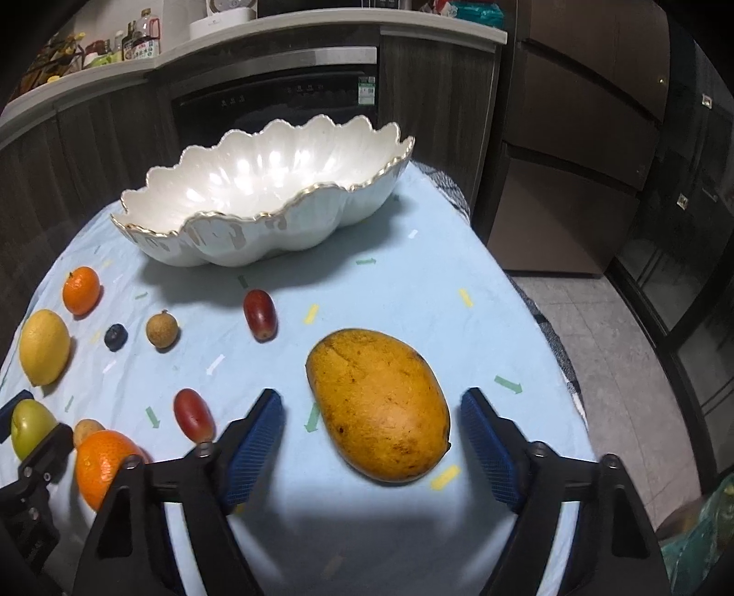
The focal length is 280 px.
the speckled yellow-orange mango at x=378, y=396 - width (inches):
1.8
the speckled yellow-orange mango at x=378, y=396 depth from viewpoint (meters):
0.093
